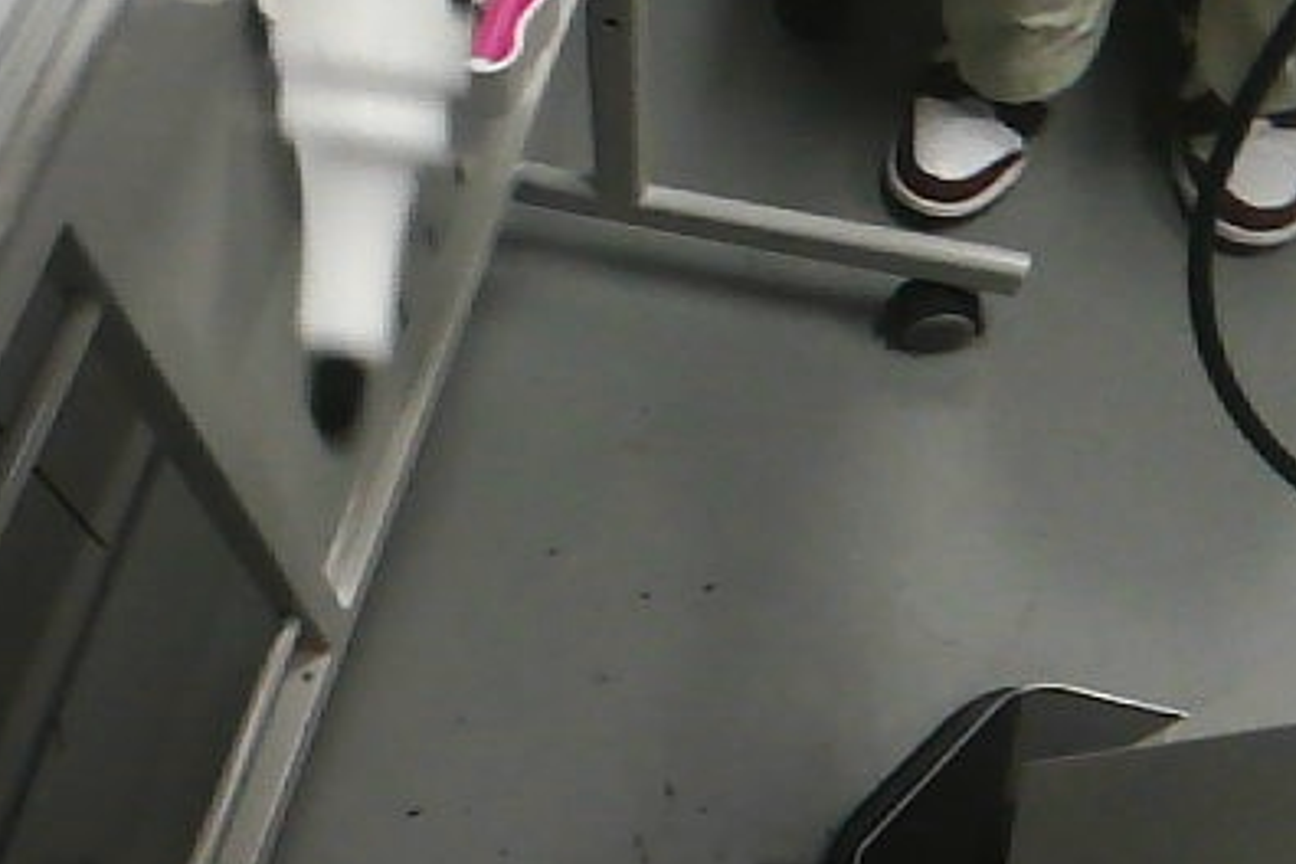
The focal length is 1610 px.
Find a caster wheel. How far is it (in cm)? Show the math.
Position in the image: (931, 322)
Edges: (882, 319), (983, 319)
Size in the image = 983 − 882 = 101 px
True size ≈ 6.9 cm
Distance from the camera = focal length × true size / size in the image = 1610 × 6.9 / 101 = 110.0 cm
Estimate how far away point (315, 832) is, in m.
1.10
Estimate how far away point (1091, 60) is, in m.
1.13
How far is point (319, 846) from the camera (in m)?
1.09
